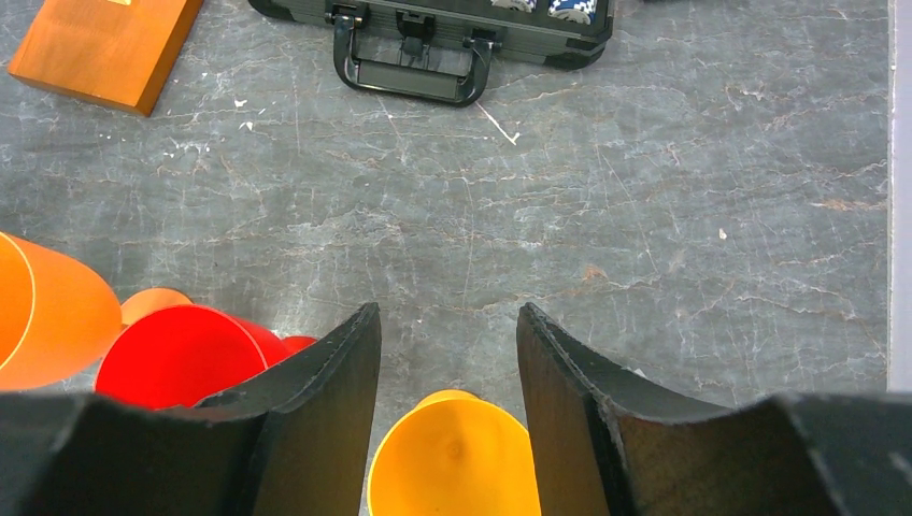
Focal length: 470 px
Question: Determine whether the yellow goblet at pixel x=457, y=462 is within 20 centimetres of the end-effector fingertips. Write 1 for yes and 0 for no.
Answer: 1

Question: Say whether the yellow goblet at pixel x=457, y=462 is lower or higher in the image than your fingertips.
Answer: lower

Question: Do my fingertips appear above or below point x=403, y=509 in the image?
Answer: above

